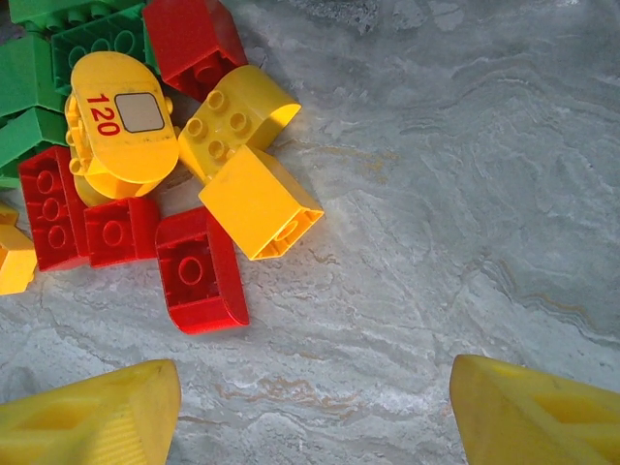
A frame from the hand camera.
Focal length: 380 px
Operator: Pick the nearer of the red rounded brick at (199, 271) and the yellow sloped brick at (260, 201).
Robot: yellow sloped brick
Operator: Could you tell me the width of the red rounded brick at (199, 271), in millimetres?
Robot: 36
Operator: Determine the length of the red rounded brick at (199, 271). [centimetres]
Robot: 5.9
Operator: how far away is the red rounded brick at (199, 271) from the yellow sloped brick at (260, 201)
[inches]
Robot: 2.0
